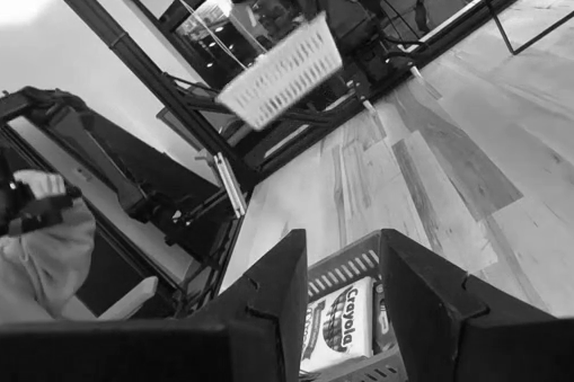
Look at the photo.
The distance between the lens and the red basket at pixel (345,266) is 310 mm.
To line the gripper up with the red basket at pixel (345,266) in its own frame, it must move 120 mm down.
